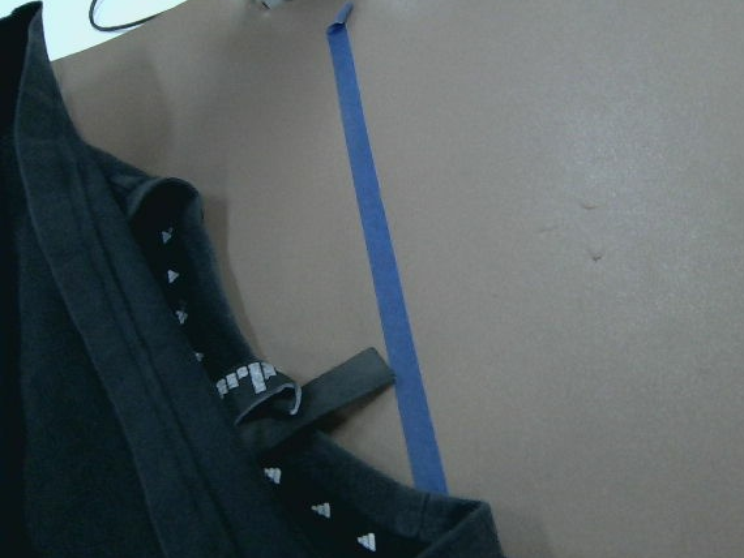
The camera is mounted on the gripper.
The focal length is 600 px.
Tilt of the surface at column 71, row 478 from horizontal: 1°
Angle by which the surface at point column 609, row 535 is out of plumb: 90°
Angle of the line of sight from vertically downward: 33°
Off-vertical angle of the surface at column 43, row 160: 61°
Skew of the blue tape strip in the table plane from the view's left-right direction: 82°
